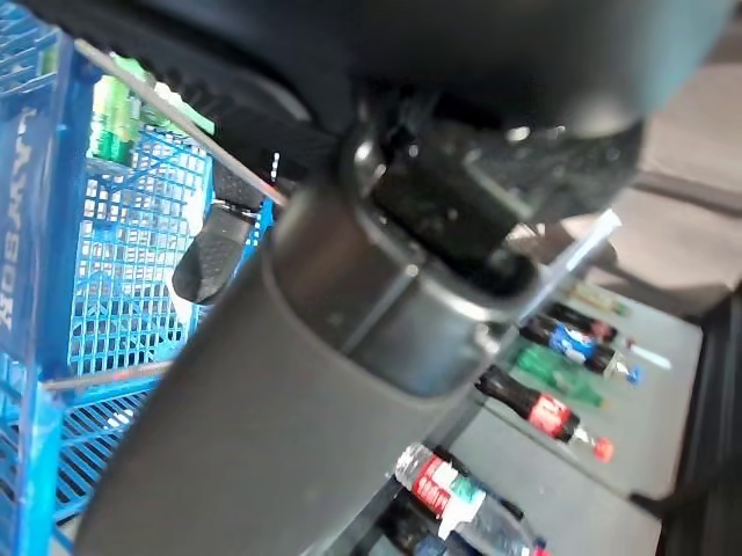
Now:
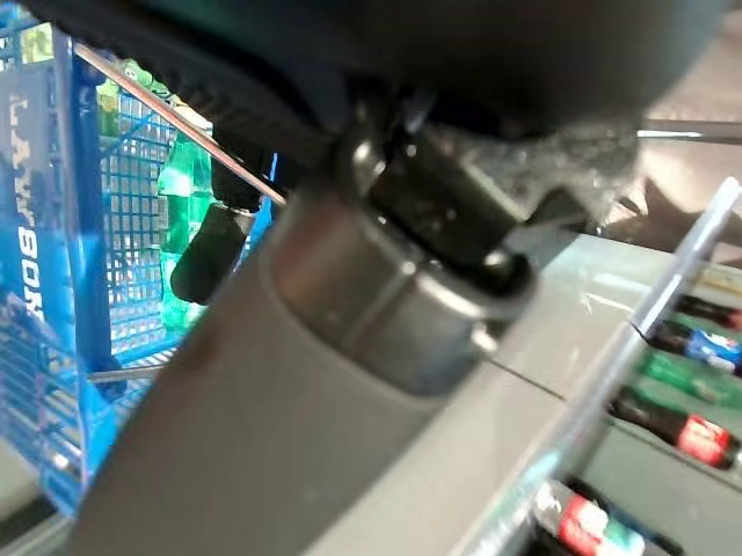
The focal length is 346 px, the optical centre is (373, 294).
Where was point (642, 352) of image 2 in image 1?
[514, 339]
